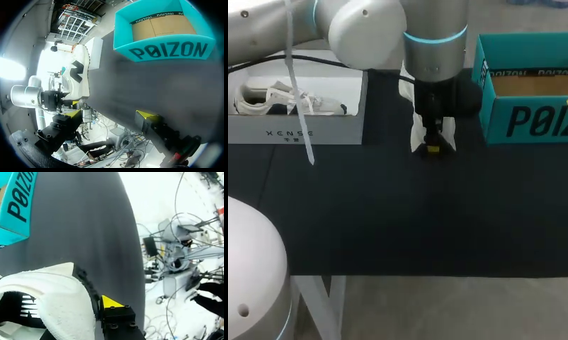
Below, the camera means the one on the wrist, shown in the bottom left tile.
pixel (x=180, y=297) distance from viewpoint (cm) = 120.6
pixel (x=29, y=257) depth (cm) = 28.3
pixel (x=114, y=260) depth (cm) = 32.7
